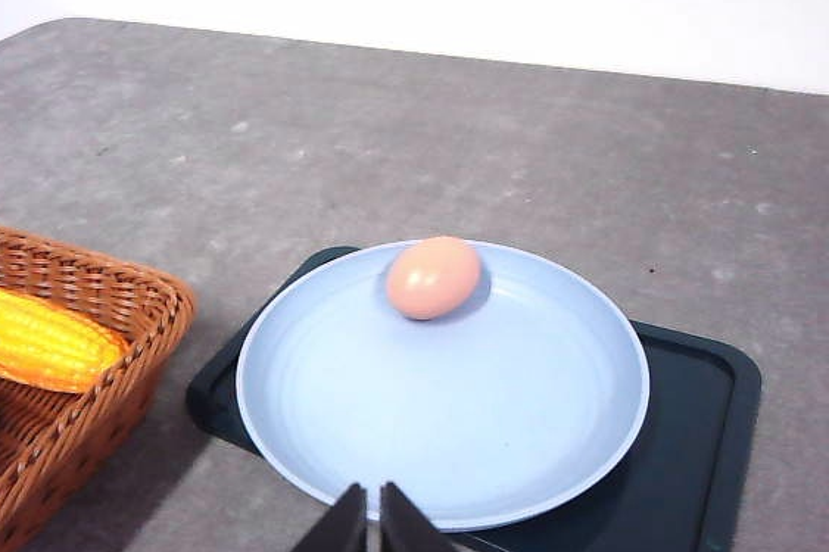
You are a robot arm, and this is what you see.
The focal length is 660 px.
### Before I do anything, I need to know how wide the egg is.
approx. 0.054 meters

